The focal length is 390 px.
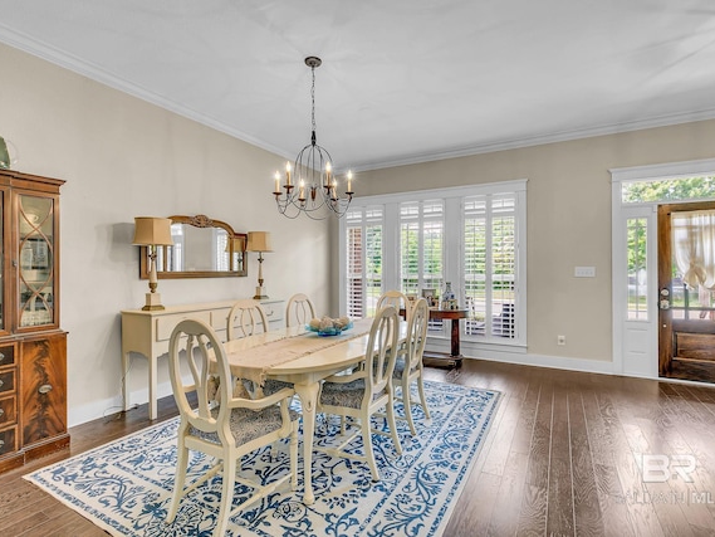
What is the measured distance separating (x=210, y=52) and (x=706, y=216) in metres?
5.12

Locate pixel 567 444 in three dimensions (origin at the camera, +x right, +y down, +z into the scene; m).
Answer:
(1.51, 1.26, 2.75)

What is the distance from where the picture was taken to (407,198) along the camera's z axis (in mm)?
5758

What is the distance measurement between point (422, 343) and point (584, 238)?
289cm

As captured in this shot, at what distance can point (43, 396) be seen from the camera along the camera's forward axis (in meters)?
2.69

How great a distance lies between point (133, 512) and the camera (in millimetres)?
2045

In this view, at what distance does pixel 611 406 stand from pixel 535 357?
4.80 ft

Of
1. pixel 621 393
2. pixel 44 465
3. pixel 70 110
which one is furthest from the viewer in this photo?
pixel 621 393

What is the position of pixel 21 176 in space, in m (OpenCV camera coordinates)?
(-2.21, -0.61, 2.60)

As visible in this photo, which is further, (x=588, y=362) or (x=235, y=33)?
(x=588, y=362)

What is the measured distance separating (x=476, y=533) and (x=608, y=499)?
0.84 meters

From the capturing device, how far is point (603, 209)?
4541 mm

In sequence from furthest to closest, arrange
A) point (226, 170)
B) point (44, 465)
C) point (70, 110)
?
1. point (226, 170)
2. point (70, 110)
3. point (44, 465)

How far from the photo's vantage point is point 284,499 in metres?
2.13

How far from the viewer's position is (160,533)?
1.87m

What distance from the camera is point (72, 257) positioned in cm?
319

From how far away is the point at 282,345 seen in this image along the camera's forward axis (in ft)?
8.76

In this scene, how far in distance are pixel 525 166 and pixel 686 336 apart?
265 cm

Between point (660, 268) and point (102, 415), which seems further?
point (660, 268)

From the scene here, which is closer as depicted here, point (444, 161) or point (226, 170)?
point (226, 170)

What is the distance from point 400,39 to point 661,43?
1.94 meters

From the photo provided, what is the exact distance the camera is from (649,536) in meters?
1.81

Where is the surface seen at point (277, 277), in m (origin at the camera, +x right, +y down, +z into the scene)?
(-1.10, 0.12, 5.33)
